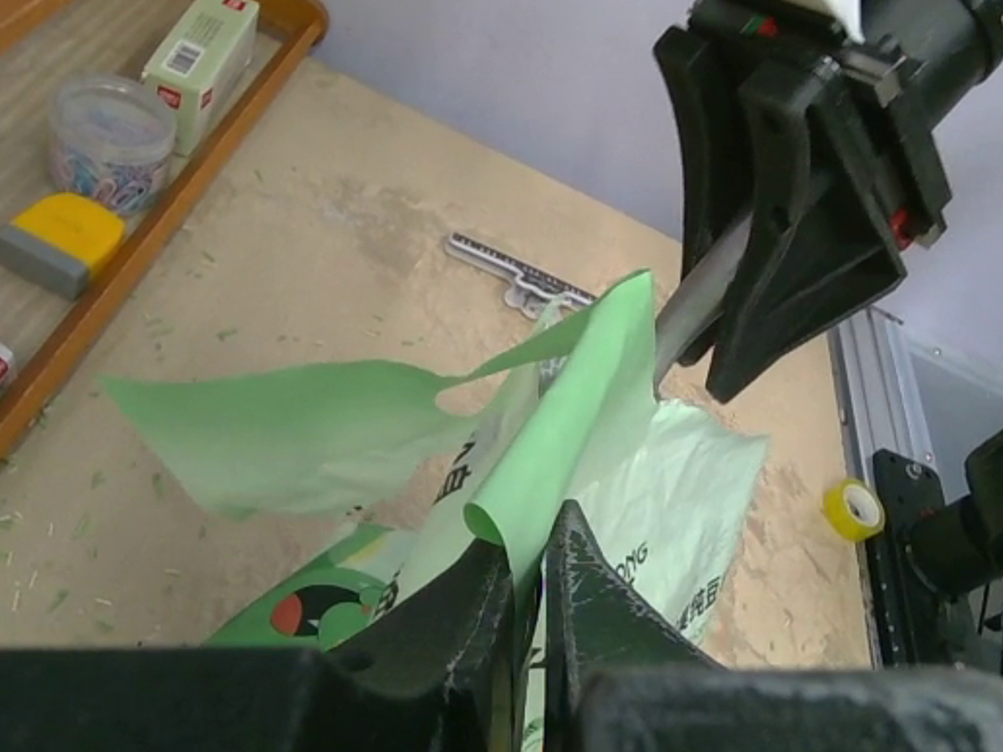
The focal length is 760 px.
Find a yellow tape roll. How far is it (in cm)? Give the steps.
Pixel: (854, 513)
Edges: (838, 484), (870, 537)
Size in pixels = sqrt((870 - 838)**2 + (537 - 484)**2) = 62 px
True size ~ 4.7 cm
Distance from the camera = focal length * true size / size in pixels = 760 * 4.7 / 62 = 57.6 cm
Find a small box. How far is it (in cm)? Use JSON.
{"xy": [193, 70], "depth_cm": 45.5}
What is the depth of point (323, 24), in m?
0.606
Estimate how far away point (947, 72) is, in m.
0.224
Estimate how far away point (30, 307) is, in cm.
38.6
